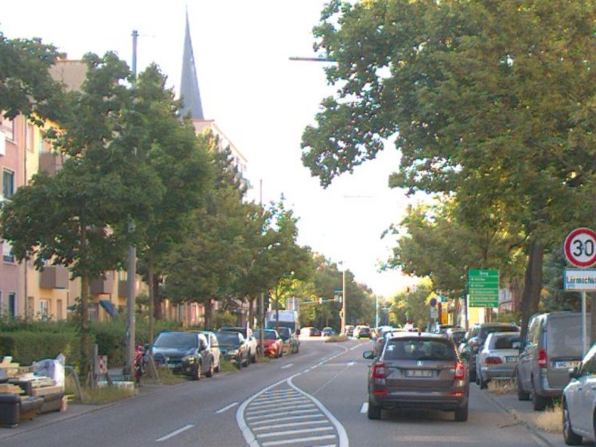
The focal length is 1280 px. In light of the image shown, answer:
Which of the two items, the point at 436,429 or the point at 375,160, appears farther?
the point at 375,160

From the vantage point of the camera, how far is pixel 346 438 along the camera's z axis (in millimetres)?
17819

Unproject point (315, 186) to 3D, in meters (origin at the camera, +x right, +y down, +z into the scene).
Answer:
(0.44, -0.84, 30.98)

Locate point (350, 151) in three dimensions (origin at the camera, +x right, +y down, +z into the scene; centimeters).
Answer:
(120, -156, 2946)

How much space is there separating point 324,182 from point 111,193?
18.6 feet

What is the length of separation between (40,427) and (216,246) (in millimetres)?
28300

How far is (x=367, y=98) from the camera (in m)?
29.9

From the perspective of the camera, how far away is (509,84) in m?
21.7

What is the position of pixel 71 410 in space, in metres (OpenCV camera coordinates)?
(-4.49, 3.57, 25.98)

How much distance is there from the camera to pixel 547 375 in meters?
23.9

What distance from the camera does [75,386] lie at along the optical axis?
28421 mm

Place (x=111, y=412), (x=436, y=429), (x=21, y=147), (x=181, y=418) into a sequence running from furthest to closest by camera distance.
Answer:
(x=21, y=147)
(x=111, y=412)
(x=181, y=418)
(x=436, y=429)

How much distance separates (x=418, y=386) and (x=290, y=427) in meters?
2.36

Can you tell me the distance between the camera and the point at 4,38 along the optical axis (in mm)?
18176

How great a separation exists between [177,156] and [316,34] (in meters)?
9.20

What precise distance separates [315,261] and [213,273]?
2775 centimetres

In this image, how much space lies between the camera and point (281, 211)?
62.4 meters

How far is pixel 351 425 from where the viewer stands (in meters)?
20.0

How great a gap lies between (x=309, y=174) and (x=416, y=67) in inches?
202

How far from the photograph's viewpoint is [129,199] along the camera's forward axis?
28.3 meters

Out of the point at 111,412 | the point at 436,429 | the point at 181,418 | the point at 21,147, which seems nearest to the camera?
the point at 436,429

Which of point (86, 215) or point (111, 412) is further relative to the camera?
point (86, 215)

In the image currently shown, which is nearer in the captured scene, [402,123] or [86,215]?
[402,123]
